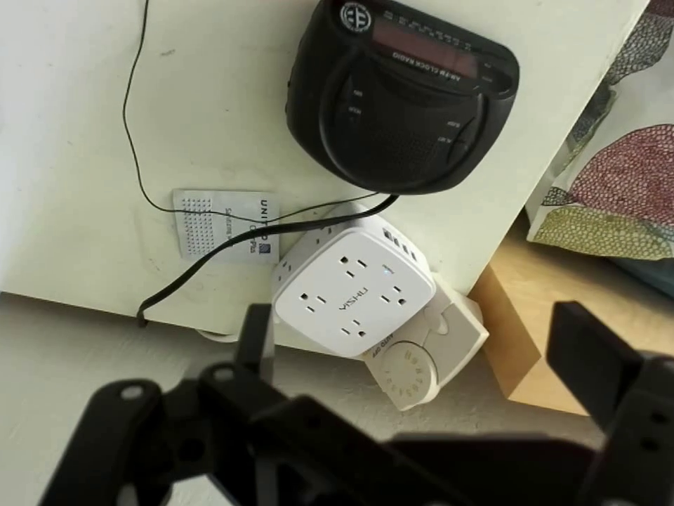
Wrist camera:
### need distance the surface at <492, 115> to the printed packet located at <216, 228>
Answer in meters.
The real-world distance between the surface at <492, 115> and the printed packet located at <216, 228> is approximately 0.212 meters.

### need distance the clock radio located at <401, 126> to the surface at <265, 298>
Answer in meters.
The real-world distance between the clock radio located at <401, 126> and the surface at <265, 298> is approximately 0.202 meters.

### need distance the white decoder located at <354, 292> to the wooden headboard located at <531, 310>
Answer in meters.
The real-world distance between the white decoder located at <354, 292> and the wooden headboard located at <531, 310> is approximately 0.159 meters.

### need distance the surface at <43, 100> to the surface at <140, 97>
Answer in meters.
The real-world distance between the surface at <43, 100> and the surface at <140, 97> is approximately 0.064 meters.

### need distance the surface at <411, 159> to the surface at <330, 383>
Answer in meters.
The real-world distance between the surface at <411, 159> and the surface at <330, 383> is approximately 0.270 meters.

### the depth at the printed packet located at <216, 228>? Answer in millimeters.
Relative to the camera, the printed packet located at <216, 228> sits at a depth of 394 millimeters.

